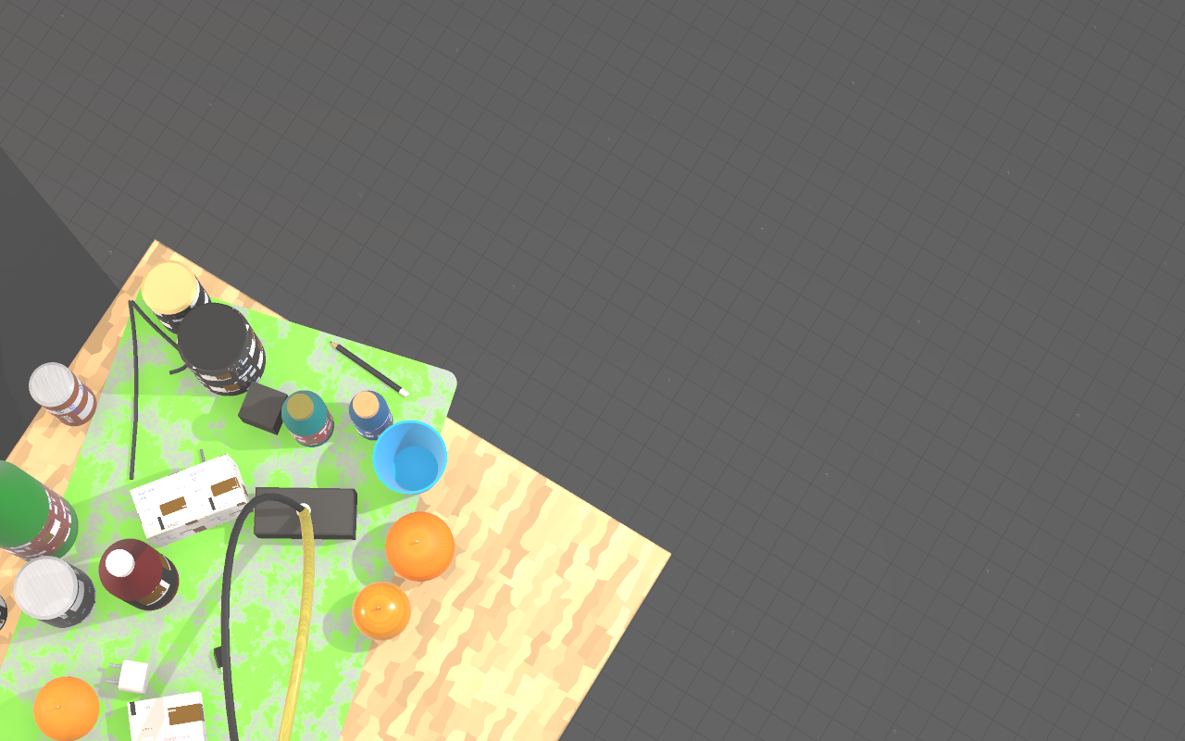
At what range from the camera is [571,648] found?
273.1cm

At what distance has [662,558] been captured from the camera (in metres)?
2.75

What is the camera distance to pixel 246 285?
3.79 metres

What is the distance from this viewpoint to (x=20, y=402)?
3571mm

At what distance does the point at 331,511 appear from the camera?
2718 millimetres

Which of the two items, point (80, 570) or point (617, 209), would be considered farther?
point (617, 209)

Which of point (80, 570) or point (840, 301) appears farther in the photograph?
point (840, 301)

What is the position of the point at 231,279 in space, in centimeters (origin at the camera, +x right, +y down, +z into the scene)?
(-59.9, -15.2, 379.3)

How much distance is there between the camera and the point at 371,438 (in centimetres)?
276.8

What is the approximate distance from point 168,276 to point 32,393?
8.19 inches

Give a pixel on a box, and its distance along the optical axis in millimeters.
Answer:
[191,500], 2683 millimeters

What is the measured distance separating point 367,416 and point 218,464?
0.620 ft

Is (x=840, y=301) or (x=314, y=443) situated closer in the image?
(x=314, y=443)

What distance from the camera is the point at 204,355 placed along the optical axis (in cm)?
265.3

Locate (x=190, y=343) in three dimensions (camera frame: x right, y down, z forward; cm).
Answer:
(-46.8, -3.2, 265.6)

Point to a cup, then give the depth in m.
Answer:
(410,457), 2.772 m

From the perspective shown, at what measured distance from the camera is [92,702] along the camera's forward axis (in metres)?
2.66

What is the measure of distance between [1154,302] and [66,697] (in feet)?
6.51

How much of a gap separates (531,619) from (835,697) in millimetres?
1053
